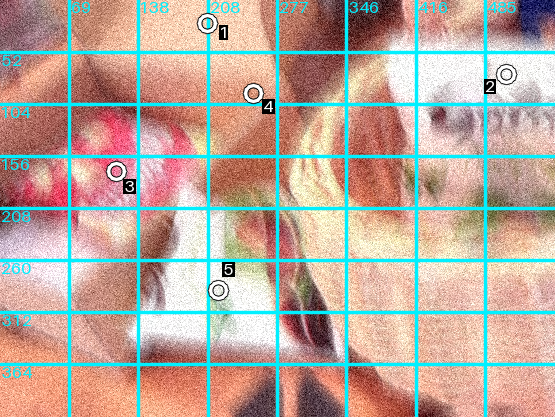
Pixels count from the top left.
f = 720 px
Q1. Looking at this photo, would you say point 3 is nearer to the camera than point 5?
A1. Nope.

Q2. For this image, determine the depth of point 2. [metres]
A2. 0.309

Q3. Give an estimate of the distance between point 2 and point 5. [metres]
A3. 0.170

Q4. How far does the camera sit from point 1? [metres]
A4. 0.532

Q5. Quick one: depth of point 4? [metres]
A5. 0.486

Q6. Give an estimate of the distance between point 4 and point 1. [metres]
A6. 0.082

